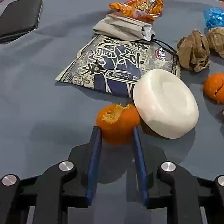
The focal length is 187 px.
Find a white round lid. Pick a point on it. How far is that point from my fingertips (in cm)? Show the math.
Where the fingertips would meet: pixel (115, 134), depth ≈ 13.1 cm
White round lid: pixel (165, 103), depth ≈ 13.3 cm
Forward = object depth - fingertip depth = 13.3 - 13.1 = 0.2 cm
Right of the fingertips ≈ 3.6 cm
Down from the fingertips ≈ -2.2 cm
Distance = √(forward² + right² + down²) = √(0.2² + 3.6² + (-2.2)²) = 4.2 cm
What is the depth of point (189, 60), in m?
0.199
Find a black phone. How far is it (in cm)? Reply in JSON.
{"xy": [17, 19], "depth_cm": 26.9}
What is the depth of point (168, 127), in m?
0.129
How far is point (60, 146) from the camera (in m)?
0.136
